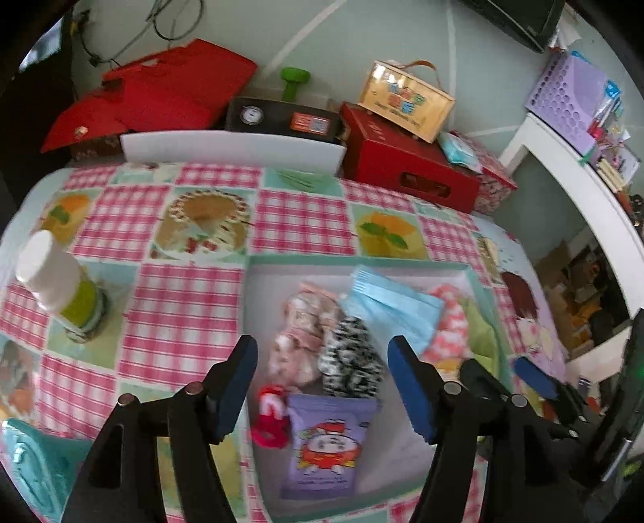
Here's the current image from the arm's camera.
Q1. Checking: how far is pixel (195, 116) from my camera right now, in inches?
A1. Roughly 11.6 in.

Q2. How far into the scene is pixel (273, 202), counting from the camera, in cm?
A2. Maybe 30.4 cm.

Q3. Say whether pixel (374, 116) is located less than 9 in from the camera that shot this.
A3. No

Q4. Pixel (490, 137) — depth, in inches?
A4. 23.4 in or so.

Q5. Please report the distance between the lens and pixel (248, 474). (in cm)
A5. 14.6 cm from the camera.

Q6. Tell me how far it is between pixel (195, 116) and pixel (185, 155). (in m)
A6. It comes to 0.072 m.

